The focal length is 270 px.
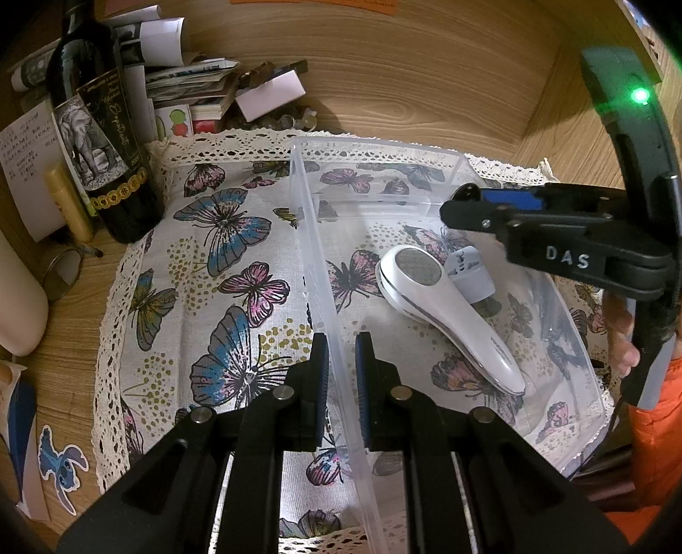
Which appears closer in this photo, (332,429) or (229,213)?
(332,429)

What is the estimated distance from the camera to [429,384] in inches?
6.51

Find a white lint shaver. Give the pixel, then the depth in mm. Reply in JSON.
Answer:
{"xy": [448, 306], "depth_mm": 165}

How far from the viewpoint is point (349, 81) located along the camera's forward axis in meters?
0.294

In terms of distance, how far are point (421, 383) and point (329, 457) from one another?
7.7 cm

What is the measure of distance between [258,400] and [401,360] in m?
0.121

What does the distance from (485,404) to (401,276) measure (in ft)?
0.381

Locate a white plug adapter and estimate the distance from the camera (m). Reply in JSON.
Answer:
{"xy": [470, 275], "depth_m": 0.181}

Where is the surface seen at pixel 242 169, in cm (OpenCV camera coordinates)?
(-10.2, -11.0, 24.8)

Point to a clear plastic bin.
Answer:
(317, 271)

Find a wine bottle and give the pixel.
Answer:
(98, 135)

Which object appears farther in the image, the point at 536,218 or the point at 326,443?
the point at 326,443

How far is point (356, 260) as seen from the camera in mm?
217

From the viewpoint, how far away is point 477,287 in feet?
0.597

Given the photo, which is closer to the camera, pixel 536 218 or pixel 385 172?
pixel 536 218

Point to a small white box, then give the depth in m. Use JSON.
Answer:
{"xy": [269, 94], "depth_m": 0.229}

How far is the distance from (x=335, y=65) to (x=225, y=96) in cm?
16.0

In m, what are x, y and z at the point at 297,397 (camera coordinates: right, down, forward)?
(-0.014, 0.038, 0.078)

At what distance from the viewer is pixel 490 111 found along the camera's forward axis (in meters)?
0.346

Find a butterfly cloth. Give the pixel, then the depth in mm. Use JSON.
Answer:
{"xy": [221, 262], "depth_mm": 195}

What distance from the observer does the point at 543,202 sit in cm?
13.6

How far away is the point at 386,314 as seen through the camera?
0.193 meters

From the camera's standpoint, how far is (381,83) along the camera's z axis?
0.301 m
